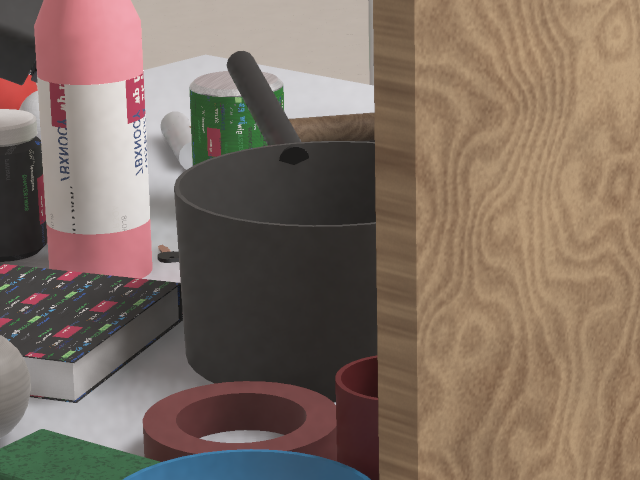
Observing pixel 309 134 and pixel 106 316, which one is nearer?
pixel 106 316

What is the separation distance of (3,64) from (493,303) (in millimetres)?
981

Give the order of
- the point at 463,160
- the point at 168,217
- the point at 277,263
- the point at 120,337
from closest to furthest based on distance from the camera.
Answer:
the point at 463,160
the point at 277,263
the point at 120,337
the point at 168,217

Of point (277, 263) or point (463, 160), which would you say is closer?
point (463, 160)

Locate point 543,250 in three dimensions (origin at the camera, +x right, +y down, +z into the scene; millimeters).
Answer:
(91, 4, 869)

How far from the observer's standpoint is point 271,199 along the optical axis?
1.47 m

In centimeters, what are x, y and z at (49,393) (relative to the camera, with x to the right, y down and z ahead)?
(-16.9, 9.6, 133.1)

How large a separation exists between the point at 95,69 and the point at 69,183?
87 mm

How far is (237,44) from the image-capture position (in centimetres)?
592.2

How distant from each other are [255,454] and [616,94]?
1.148 feet

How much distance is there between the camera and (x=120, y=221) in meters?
1.53

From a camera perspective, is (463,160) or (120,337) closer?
(463,160)

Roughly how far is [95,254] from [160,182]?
27.4 centimetres

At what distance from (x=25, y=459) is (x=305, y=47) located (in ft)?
15.56

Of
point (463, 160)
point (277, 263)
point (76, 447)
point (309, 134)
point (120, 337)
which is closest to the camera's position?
point (463, 160)

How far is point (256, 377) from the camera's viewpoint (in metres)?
1.32

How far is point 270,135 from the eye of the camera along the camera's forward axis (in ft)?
4.88

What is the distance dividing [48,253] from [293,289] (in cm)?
32.6

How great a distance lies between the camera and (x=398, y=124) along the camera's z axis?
0.80 m

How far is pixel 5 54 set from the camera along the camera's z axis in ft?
5.72

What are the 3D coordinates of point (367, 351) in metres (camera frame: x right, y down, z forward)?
(0.029, 0.069, 1.308)

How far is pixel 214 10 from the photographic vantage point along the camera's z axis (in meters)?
6.38

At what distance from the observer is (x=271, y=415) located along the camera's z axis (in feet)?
4.17
